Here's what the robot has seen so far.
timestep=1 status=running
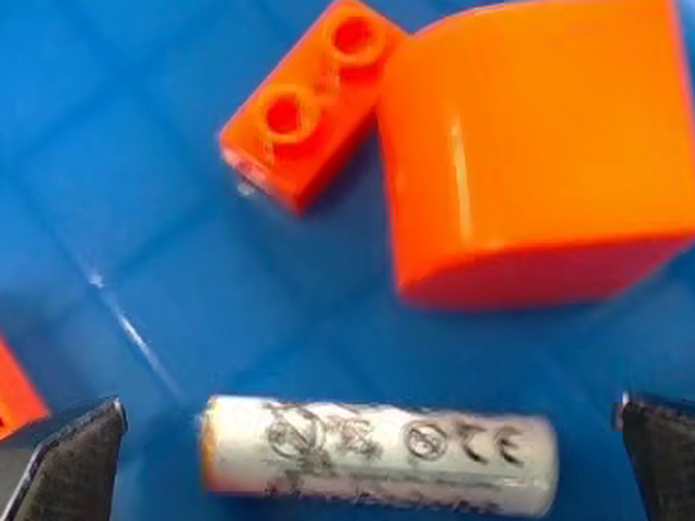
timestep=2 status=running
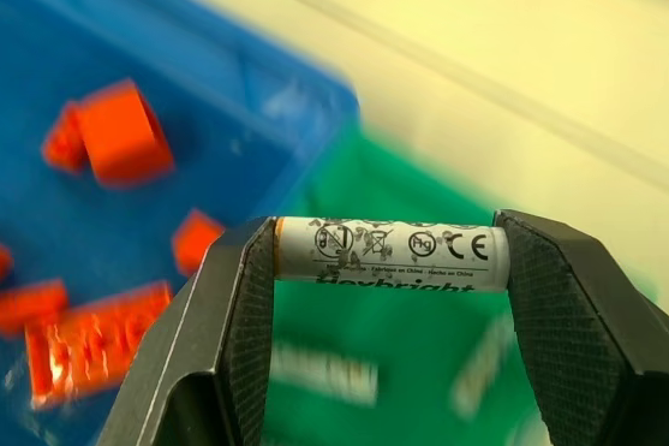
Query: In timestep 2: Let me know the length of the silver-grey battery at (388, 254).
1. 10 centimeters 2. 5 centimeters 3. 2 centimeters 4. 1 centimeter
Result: 2
